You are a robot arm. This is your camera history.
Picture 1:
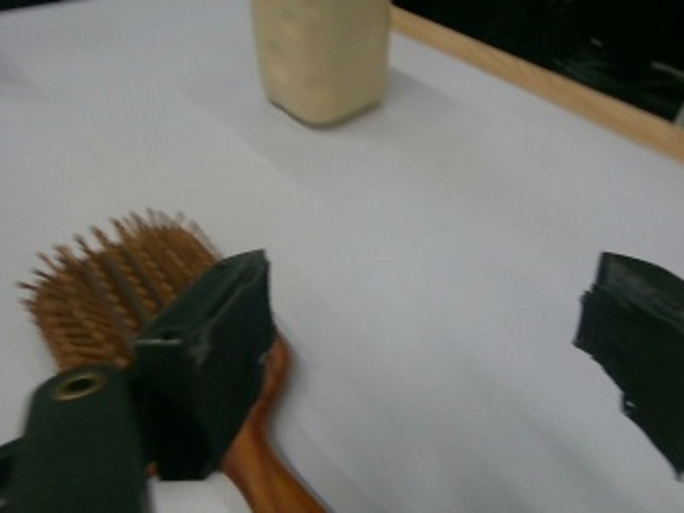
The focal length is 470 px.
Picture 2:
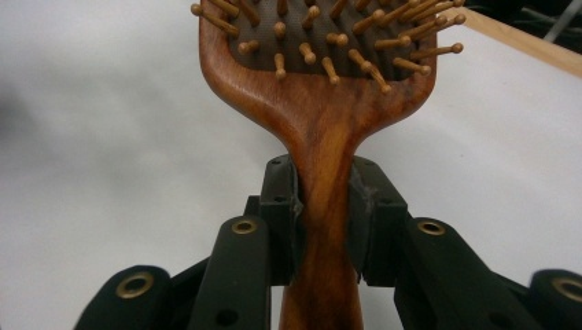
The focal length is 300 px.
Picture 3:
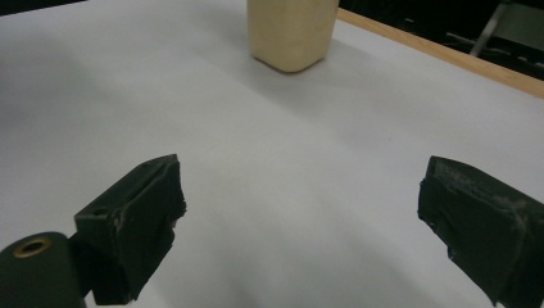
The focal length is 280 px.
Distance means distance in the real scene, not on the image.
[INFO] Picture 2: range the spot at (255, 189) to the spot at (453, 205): 5.6 inches
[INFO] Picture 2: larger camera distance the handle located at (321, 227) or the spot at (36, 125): The spot at (36, 125)
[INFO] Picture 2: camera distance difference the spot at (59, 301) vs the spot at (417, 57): 2.8 inches
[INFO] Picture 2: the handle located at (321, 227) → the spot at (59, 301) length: 6.7 inches
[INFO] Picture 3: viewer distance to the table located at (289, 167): 9.2 inches
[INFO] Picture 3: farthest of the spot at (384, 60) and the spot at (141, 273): The spot at (384, 60)
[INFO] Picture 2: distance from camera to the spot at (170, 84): 10.9 inches
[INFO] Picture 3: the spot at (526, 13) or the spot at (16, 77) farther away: The spot at (526, 13)
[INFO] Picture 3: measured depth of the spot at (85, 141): 9.7 inches
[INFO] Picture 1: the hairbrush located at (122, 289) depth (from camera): 9.0 inches
